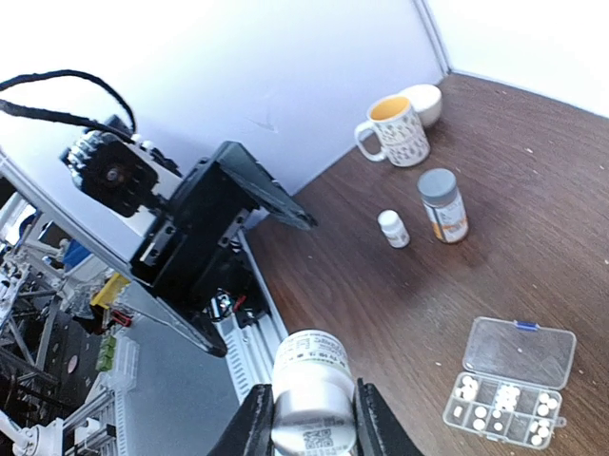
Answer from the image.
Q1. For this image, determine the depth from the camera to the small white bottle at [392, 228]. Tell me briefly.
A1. That's 0.475 m.

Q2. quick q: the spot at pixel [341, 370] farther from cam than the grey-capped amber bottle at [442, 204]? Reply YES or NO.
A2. NO.

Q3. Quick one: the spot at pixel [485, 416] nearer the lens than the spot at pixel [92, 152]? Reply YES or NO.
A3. NO.

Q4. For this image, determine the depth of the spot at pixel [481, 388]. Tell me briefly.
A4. I'd estimate 0.303 m.

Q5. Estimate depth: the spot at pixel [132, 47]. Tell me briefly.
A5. Looks like 0.514 m.

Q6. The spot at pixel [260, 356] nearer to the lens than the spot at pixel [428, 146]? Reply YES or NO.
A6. YES.

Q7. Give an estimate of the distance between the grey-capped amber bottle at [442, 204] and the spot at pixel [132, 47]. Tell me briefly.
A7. My estimate is 0.636 m.

